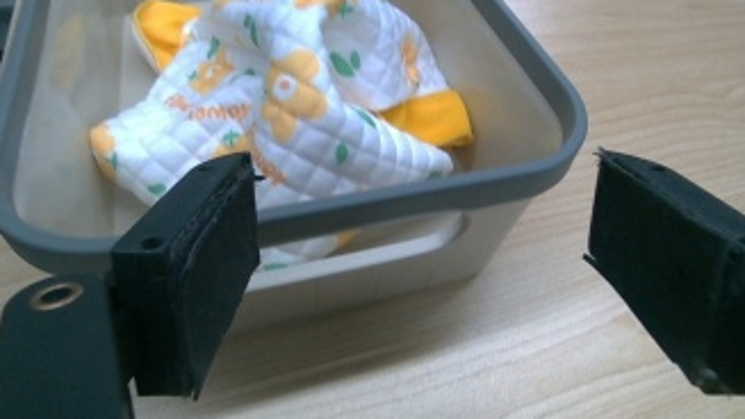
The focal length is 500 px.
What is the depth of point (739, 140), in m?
0.316
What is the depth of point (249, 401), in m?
0.185
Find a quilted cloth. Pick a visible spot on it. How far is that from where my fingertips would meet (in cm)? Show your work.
Where the fingertips would meet: pixel (416, 187), depth ≈ 11.4 cm
Quilted cloth: pixel (304, 60), depth ≈ 17.3 cm
Ahead = object depth − fingertip depth = 17.3 − 11.4 = 5.9 cm
Right of the fingertips ≈ -3.4 cm
Down from the fingertips ≈ -4.1 cm
Straight-line distance = √(ahead² + right² + down²) = √(5.9² + (-3.4)² + (-4.1)²) = 7.9 cm
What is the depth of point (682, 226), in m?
0.076
